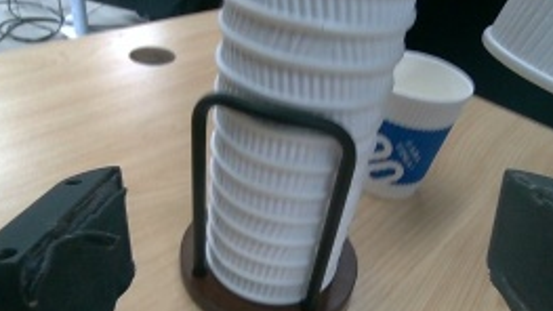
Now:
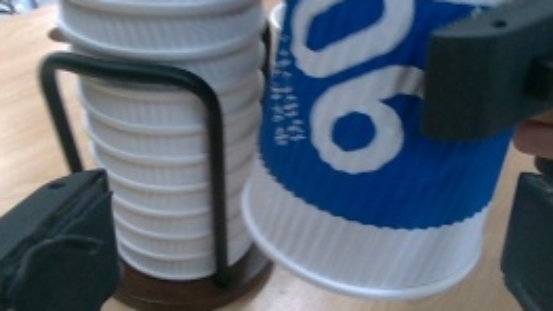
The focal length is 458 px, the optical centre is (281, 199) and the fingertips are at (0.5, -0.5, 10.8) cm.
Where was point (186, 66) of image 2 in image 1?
[333, 116]
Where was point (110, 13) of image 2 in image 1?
[281, 67]
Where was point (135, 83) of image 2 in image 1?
[284, 126]
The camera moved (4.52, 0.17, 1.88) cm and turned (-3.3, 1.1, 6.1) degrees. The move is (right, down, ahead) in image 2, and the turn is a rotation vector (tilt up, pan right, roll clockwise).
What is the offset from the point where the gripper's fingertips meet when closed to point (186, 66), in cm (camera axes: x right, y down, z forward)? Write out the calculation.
Same point in image 1: (333, 116)
Lens distortion: small
With the camera's turn undone = (333, 116) rotated by (3.3, -1.1, -6.1) degrees = (314, 84)
Disparity in x = 314 - 186 = 128 px
Pixels from centre = 314 - 281 = 33 px
Depth = (focal length · move right - pixels from centre · move ahead) / disparity = (458 · 4.52 - 33 · 1.88) / 128 = (2070.16 - 62.04) / 128 = 2008.12 / 128 = 15.7 cm
Right of the camera = (x - centre x) · depth / focal length = (186 - 281) · 15.7 / 458 = -3.3 cm
Down from the camera = (y - centre y) · depth / focal length = (66 - 199) · 15.7 / 458 = -4.6 cm
From the fingertips = (right, down, depth) - fingertips = (-3.3, -4.6, 15.7) - (0.5, -0.5, 10.8) = (-3.8, -4.1, 4.9) cm
Between the fingers? no
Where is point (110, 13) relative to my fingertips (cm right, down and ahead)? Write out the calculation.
Same point in image 1: (281, 67)
Lens distortion: small
With the camera's turn undone = (281, 67) rotated by (3.3, -1.1, -6.1) degrees = (256, 39)
Disparity in x = 256 - 110 = 146 px
Pixels from centre = 256 - 281 = -25 px
Depth = (focal length · move right - pixels from centre · move ahead) / disparity = (458 · 4.52 - (-25) · 1.88) / 146 = (2070.16 - (-47)) / 146 = 2117.16 / 146 = 14.5 cm
Right of the camera = (x - centre x) · depth / focal length = (110 - 281) · 14.5 / 458 = -5.4 cm
Down from the camera = (y - centre y) · depth / focal length = (13 - 199) · 14.5 / 458 = -5.9 cm
From the fingertips = (right, down, depth) - fingertips = (-5.4, -5.9, 14.5) - (0.5, -0.5, 10.8) = (-5.9, -5.4, 3.7) cm
Between the fingers? no
